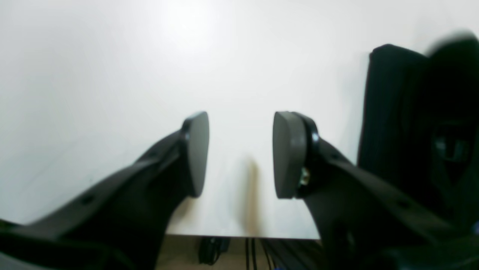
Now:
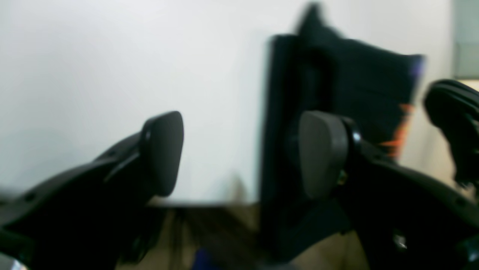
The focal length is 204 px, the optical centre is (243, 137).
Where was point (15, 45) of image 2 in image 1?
[148, 121]
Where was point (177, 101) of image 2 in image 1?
[262, 147]
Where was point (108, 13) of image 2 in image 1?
[208, 83]
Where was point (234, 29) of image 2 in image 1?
[311, 72]
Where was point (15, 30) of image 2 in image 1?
[148, 110]
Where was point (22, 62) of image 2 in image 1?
[153, 134]
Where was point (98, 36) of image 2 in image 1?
[201, 104]
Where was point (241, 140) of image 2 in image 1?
hidden
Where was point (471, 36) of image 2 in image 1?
out of view
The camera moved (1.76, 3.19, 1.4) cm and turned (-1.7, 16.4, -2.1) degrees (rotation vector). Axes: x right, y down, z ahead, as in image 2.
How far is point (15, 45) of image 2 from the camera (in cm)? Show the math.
Same point in image 1: (148, 121)
Lens distortion: too large to triangulate
Depth: about 10.9 cm
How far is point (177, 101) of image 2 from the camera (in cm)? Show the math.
Same point in image 1: (262, 147)
Lens distortion: small
Corrected for the turn = (262, 147) rotated by (1.7, -16.4, 2.1) degrees = (203, 141)
Shift in y = 141 - 101 = 40 px
Pixels from centre = 141 - 137 = 4 px
Depth = (focal length * move down - pixels from centre * move ahead) / shift = (204 * 3.19 - 4 * 1.4) / 40 = (650.76 - 5.6) / 40 = 645.16 / 40 = 16.1 cm
